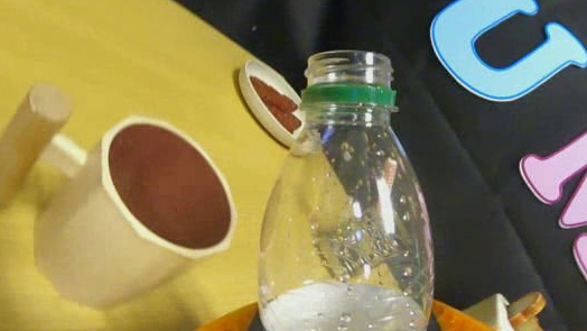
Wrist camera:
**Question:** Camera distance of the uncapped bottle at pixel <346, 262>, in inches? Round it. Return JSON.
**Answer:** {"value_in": 4}

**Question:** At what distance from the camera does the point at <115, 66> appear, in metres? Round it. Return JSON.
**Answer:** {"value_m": 0.38}

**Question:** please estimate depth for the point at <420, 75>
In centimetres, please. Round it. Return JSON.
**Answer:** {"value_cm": 77}

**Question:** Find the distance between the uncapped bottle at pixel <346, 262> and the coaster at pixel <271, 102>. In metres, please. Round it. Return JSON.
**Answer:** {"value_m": 0.56}

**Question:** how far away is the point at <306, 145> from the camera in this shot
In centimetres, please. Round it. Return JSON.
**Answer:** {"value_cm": 11}

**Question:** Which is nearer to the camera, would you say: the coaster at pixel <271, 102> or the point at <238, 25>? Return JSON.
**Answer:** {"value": "coaster at pixel <271, 102>"}

